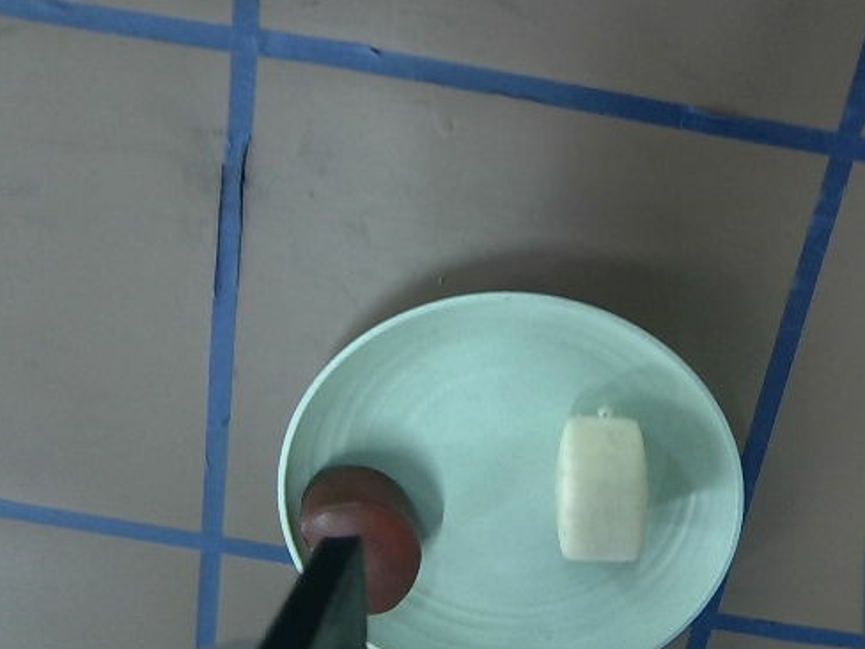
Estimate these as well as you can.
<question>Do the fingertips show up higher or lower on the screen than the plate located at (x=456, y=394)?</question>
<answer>The fingertips are lower in the shot.</answer>
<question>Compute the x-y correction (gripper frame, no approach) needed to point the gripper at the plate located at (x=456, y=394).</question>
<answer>Aligning the claw with the plate located at (x=456, y=394) in the gripper's own frame takes 5.2 cm left and 2.3 cm down.</answer>
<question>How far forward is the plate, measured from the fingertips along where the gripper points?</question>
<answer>In the gripper's forward direction, the gap from the tips to the plate measures 20.0 cm.</answer>
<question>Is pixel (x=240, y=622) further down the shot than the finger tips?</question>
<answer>Yes.</answer>
